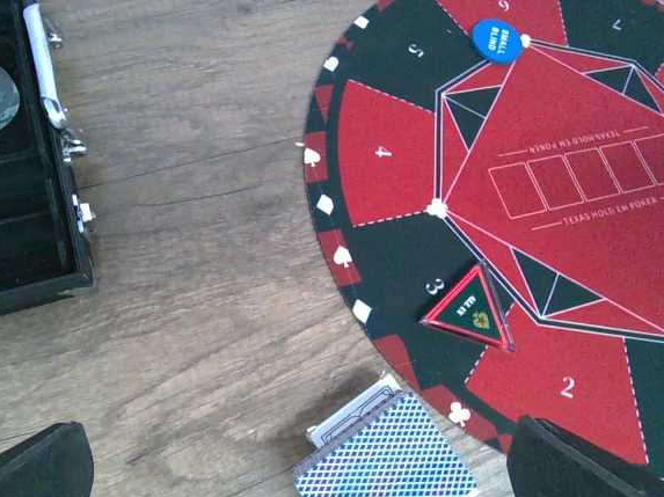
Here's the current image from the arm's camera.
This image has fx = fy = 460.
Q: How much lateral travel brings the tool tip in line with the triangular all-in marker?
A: About 12.2 cm right.
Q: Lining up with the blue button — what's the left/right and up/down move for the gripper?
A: It needs 18.0 cm right and 10.2 cm up.
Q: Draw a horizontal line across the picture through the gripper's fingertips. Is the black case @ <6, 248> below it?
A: No.
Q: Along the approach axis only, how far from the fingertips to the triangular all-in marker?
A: It's 21.2 cm.
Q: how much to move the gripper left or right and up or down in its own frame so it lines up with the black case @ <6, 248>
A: Aligning the claw with the black case @ <6, 248> in the gripper's frame takes 18.7 cm left and 3.0 cm down.
